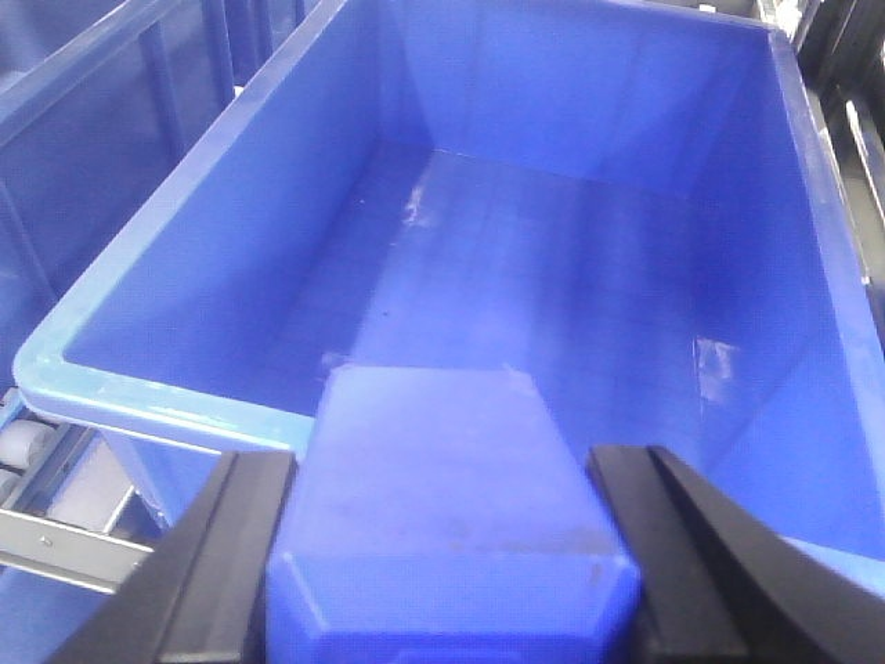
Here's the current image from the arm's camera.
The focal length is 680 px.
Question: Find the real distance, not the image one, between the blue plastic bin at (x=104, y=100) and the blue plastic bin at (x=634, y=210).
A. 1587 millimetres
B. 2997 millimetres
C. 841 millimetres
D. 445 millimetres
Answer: D. 445 millimetres

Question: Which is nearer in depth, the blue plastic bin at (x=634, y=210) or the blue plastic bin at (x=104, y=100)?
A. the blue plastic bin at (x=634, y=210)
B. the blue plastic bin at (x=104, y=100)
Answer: B. the blue plastic bin at (x=104, y=100)

